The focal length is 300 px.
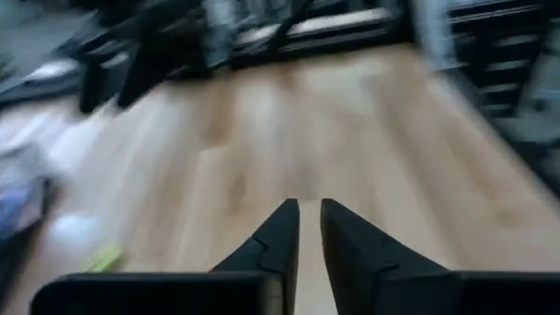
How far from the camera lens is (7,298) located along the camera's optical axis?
9.81 inches

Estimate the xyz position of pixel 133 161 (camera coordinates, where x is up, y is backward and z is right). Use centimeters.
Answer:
(-0.5, -36.3, -17.7)

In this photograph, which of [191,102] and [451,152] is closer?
[451,152]

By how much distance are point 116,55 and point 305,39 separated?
0.311 meters

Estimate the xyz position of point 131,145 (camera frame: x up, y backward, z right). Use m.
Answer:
(0.015, -0.388, -0.191)

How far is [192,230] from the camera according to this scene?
0.270m

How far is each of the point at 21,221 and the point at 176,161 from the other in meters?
0.155

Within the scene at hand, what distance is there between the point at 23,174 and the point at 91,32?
18.8cm

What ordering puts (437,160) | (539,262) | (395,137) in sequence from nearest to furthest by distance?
(539,262), (437,160), (395,137)

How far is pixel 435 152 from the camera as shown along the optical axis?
0.292 m

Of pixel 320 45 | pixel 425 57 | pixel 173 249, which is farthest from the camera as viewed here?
pixel 320 45

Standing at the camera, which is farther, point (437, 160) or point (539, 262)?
point (437, 160)

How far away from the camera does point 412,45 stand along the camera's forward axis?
0.472 metres

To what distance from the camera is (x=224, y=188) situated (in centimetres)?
30.4

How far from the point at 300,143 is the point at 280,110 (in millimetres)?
76

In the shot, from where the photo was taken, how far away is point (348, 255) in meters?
0.074

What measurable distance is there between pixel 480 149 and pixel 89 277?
0.335 metres

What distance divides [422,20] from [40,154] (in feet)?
1.847

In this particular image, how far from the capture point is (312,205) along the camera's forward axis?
27.0cm

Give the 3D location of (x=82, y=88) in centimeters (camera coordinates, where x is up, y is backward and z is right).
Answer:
(6.9, -30.0, -19.7)

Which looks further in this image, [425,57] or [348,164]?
[425,57]

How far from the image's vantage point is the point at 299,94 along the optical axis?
0.416 metres

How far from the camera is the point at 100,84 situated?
0.306 meters
